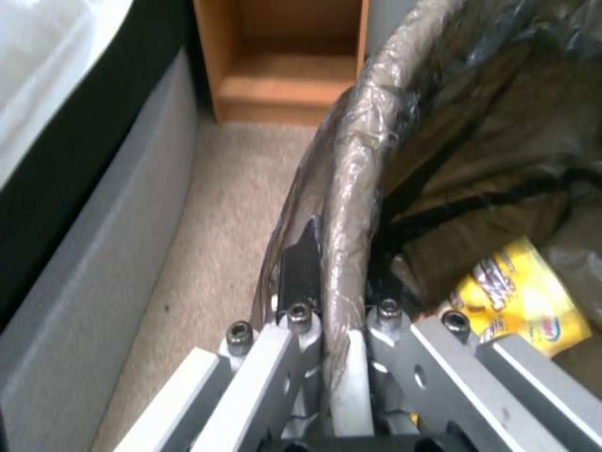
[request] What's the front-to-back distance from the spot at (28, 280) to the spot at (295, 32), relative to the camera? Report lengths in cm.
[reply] 63.7 centimeters
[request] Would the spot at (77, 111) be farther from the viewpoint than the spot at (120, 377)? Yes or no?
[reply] No
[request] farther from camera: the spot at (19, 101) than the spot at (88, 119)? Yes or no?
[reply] No
